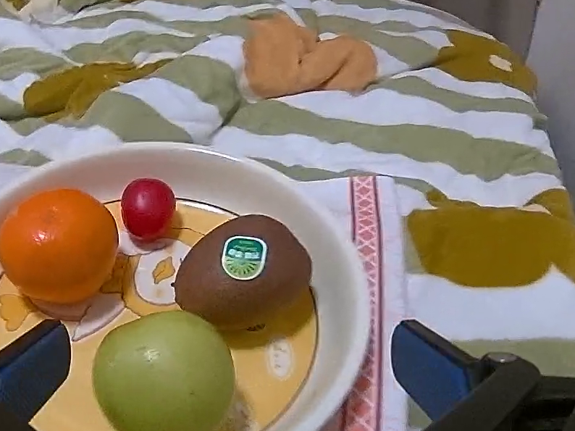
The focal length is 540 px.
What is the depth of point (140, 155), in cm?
30.6
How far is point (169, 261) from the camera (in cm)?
28.2
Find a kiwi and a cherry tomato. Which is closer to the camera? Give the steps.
Kiwi: at (249, 267), depth ≈ 22.9 cm
Cherry tomato: at (148, 202), depth ≈ 28.3 cm
Depths: 22.9 < 28.3
Answer: kiwi
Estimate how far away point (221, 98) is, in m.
0.732
